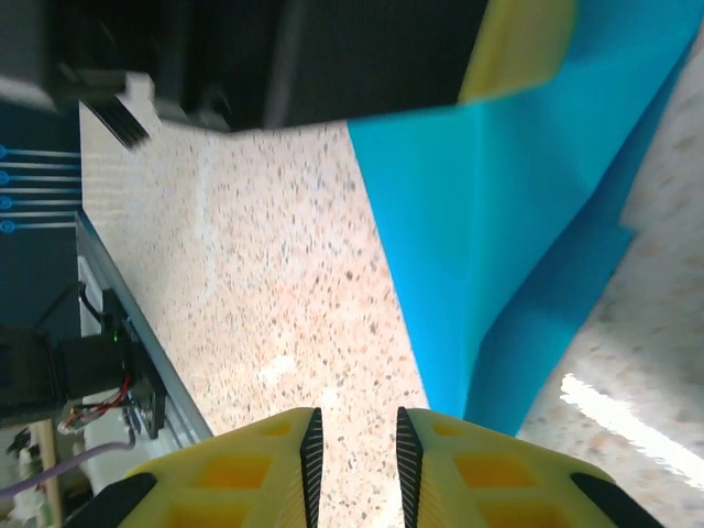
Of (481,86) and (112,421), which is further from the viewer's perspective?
(112,421)

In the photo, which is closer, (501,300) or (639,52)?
(639,52)

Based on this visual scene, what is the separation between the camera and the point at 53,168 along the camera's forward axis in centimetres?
62.2

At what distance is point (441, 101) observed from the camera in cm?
7.9

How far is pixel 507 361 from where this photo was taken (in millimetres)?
128

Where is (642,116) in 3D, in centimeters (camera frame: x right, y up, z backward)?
(6.5, 3.4, -9.5)

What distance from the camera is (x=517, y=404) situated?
0.127 metres

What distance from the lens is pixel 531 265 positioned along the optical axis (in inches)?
4.71

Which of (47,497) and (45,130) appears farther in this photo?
(47,497)

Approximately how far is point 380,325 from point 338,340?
2.9cm

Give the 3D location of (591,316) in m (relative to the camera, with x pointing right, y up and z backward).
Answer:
(0.061, -0.012, -0.109)

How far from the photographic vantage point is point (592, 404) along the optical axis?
11.1 centimetres

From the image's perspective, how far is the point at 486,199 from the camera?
0.418 ft

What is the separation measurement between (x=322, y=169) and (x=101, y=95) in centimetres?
11.2

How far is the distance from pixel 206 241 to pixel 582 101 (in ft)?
0.796

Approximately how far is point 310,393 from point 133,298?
33.1 cm

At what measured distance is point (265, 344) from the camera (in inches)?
9.53

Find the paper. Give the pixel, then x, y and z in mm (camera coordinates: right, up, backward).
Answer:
(506, 208), at (44, 17, -123)
